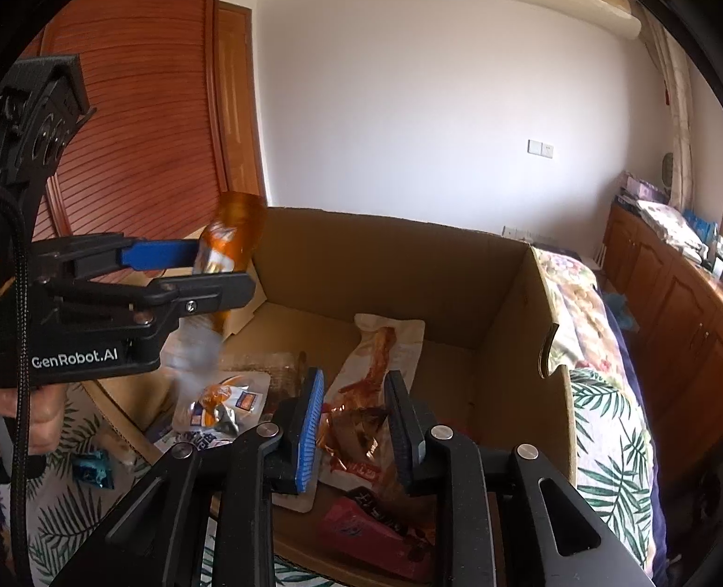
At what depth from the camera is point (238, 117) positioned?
158.7cm

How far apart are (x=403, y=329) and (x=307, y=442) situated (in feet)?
0.684

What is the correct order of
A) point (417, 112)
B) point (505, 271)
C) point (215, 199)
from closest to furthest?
point (505, 271)
point (215, 199)
point (417, 112)

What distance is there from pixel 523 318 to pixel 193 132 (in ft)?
3.769

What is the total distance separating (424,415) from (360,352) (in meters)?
0.177

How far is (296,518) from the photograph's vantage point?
0.145 meters

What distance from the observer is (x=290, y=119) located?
5.681ft

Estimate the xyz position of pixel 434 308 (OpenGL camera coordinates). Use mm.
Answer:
(69, -14, -266)

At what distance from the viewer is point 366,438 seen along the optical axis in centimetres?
17.4

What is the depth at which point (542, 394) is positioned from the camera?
109 mm

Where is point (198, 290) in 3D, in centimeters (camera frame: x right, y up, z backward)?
(-7.0, 0.2, -11.0)

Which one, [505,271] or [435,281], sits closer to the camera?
[505,271]

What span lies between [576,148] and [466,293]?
5.923ft

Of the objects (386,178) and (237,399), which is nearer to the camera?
(237,399)

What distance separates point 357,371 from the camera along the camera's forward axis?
240 millimetres

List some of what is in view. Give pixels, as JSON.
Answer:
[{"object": "leaf-print cover", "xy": [608, 441]}]

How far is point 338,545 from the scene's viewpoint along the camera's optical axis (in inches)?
4.57

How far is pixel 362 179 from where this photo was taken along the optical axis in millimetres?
1851
